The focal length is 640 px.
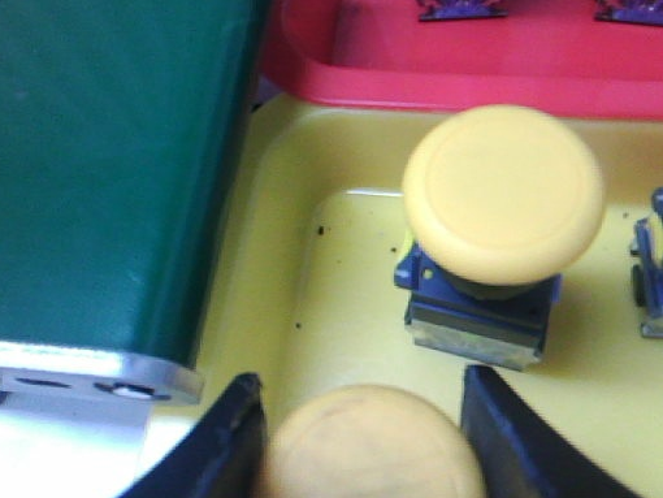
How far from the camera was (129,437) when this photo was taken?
0.189 m

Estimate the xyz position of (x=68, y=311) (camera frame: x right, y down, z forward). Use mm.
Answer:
(-52, 12, 129)

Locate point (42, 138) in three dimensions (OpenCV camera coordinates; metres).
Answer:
(-0.065, -0.025, 0.148)

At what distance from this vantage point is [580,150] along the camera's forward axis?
0.122 meters

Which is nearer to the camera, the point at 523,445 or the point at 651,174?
the point at 523,445

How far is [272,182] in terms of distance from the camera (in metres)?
0.190

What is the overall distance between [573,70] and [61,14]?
162 mm

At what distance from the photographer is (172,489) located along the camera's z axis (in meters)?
0.078

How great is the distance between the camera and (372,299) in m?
0.195

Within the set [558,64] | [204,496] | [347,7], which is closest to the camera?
[204,496]

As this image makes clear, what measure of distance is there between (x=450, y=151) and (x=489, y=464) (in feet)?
0.196

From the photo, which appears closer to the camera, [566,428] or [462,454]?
[462,454]

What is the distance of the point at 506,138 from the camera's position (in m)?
0.125

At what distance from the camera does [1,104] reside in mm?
154

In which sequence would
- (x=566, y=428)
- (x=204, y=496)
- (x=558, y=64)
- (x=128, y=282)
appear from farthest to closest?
(x=558, y=64) → (x=566, y=428) → (x=128, y=282) → (x=204, y=496)

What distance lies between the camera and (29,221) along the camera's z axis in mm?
139

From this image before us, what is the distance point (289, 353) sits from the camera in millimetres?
190

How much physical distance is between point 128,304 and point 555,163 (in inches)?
3.45

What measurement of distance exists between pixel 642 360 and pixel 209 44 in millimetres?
144

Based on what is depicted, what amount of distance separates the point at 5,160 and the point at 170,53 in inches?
1.74

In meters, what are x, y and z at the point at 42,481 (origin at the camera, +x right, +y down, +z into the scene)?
(-0.082, 0.066, 0.187)

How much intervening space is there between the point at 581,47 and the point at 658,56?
2.6 centimetres

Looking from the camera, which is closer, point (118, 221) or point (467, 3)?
point (118, 221)
